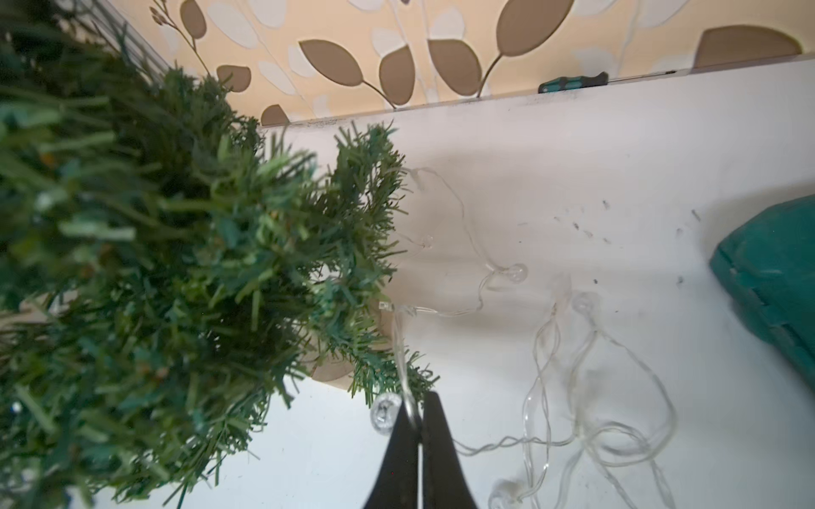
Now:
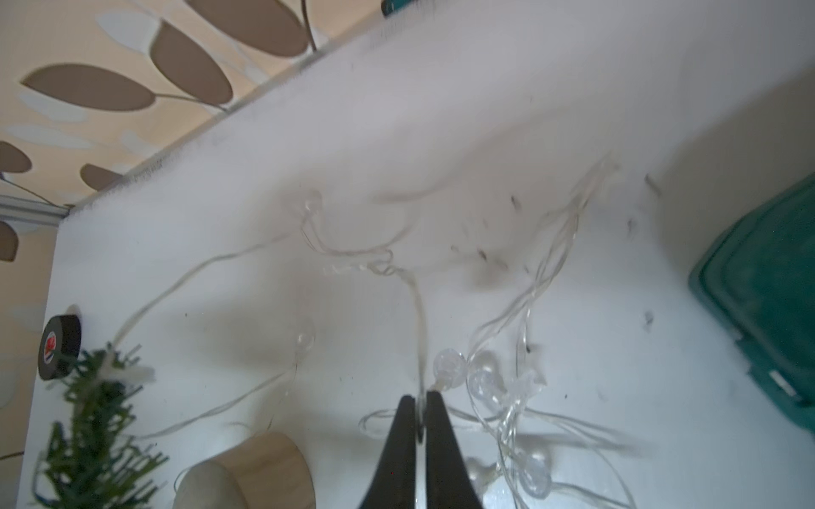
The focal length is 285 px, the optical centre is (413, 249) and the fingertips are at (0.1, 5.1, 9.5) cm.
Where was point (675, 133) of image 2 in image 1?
[713, 194]
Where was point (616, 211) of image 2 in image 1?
[671, 222]
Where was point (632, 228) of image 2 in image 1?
[679, 233]
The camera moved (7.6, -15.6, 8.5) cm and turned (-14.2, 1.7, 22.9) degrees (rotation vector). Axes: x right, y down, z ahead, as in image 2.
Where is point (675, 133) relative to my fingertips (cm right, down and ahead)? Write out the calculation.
In image 1: (713, 194)
Lens distortion: small
Without the rotation = (713, 194) rotated by (14.2, -1.7, -22.9) degrees = (672, -8)
Shift in y = -8 − 133 = -141 px
Pixels from centre = -8 − 249 = -257 px
Depth = (focal length × move down − pixels from centre × move ahead) / shift = (285 × (-15.6) − (-257) × 8.5) / (-141) = (-4446 − (-2184.5)) / (-141) = -2261.5 / (-141) = 16.0 cm
Right of the camera ≈ 14.7 cm
Down from the camera ≈ -6.1 cm
Offset = (right, down, depth) − fingertips = (14.7, -6.1, 16.0) − (0.1, 5.1, 9.5) = (14.6, -11.2, 6.5) cm
Between the fingers? no
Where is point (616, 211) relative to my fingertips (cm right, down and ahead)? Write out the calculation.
In image 1: (671, 222)
Lens distortion: small
Without the rotation = (671, 222) rotated by (14.2, -1.7, -22.9) degrees = (634, 43)
Shift in y = 43 − 211 = -168 px
Pixels from centre = 43 − 249 = -206 px
Depth = (focal length × move down − pixels from centre × move ahead) / shift = (285 × (-15.6) − (-206) × 8.5) / (-168) = (-4446 − (-1751)) / (-168) = -2695 / (-168) = 16.0 cm
Right of the camera ≈ 11.3 cm
Down from the camera ≈ -2.0 cm
Offset = (right, down, depth) − fingertips = (11.3, -2.0, 16.0) − (0.1, 5.1, 9.5) = (11.2, -7.1, 6.5) cm
Between the fingers? no
